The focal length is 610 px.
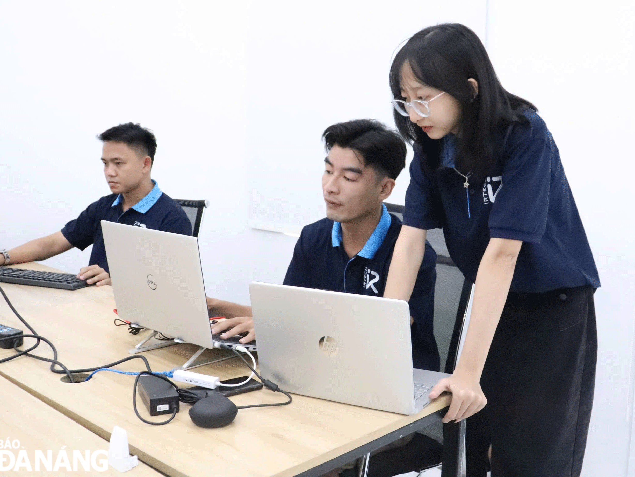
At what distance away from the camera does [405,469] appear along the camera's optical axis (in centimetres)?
147

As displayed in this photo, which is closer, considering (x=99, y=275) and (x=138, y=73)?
(x=99, y=275)

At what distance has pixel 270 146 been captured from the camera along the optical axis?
322 centimetres

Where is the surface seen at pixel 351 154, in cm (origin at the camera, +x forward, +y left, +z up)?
(167, -9, 23)

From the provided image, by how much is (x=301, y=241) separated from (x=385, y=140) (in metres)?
0.39

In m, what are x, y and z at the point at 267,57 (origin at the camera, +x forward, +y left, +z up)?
(3.20, 0.27, 0.96)

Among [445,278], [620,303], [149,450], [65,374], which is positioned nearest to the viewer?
[149,450]

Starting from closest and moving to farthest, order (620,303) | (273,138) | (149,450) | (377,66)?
(149,450), (620,303), (377,66), (273,138)

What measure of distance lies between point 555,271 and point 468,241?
20 cm

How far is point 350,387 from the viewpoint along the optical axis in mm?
1108

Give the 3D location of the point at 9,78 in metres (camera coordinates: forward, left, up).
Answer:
(2.98, 1.52, 0.79)

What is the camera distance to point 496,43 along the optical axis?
214 cm

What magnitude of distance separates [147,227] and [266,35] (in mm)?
1363

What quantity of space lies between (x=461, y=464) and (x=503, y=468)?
0.19 metres

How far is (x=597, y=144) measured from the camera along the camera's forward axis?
1.93m

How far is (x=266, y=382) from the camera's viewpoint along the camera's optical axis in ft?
3.93

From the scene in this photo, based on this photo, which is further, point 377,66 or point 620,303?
point 377,66

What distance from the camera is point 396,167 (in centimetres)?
174

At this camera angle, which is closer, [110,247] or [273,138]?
[110,247]

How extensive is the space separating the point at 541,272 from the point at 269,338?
589 millimetres

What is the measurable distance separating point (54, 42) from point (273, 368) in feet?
8.33

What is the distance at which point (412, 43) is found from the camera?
47.5 inches

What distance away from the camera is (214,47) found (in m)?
3.44
